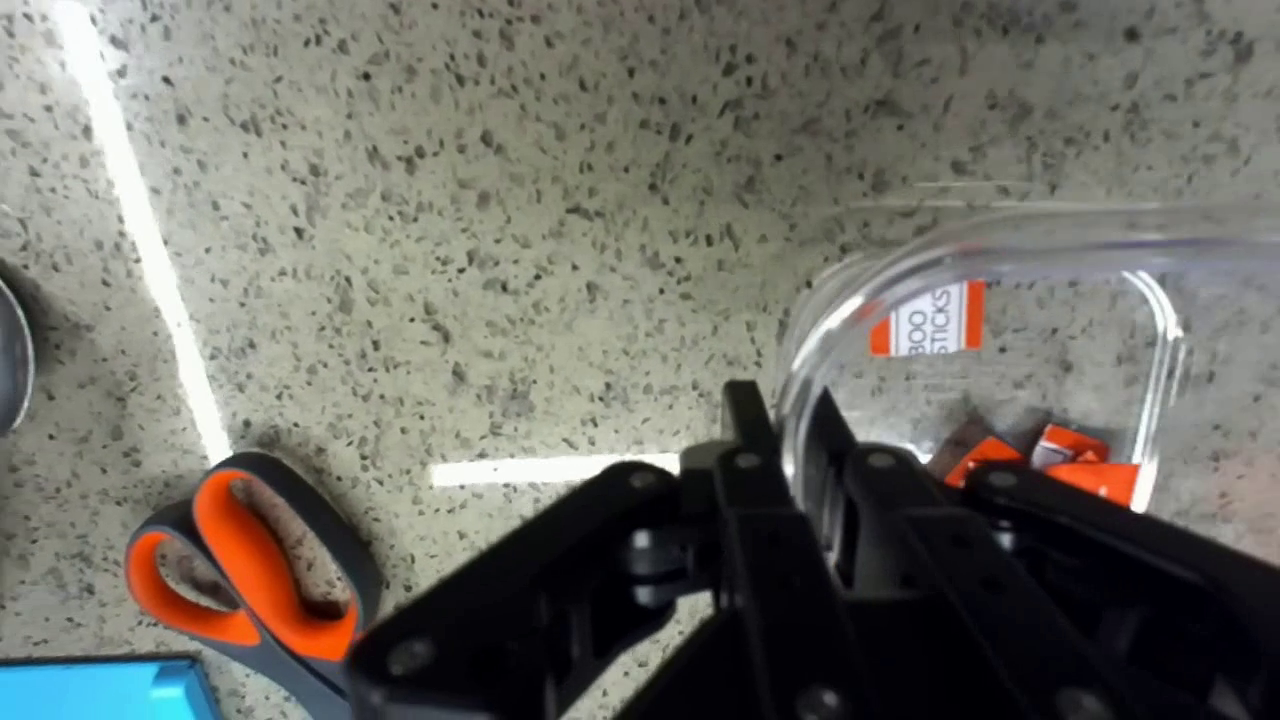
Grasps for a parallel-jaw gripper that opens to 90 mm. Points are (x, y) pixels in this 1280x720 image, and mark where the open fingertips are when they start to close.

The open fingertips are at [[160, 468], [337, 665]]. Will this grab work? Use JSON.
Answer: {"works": true}

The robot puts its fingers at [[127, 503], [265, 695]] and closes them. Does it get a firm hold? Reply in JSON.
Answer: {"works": false, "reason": "slips"}

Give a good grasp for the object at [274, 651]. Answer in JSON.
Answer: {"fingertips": [[155, 472], [358, 643]]}

